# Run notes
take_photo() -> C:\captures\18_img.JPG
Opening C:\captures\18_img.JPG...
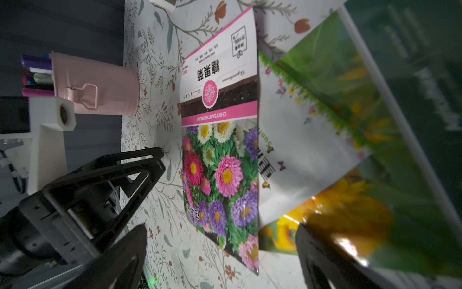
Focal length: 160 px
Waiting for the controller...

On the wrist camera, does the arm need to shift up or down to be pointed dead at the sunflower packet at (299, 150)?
up
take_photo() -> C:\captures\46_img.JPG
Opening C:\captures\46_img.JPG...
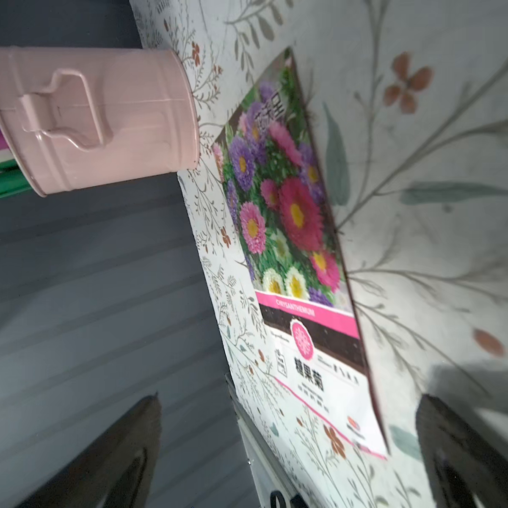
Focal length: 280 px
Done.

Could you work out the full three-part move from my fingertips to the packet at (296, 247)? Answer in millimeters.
0 to the right, 24 up, 69 forward
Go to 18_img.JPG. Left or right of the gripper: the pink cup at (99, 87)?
left
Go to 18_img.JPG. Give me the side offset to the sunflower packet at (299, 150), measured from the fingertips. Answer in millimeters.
46 to the right
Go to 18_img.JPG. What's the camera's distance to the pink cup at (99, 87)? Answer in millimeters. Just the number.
260
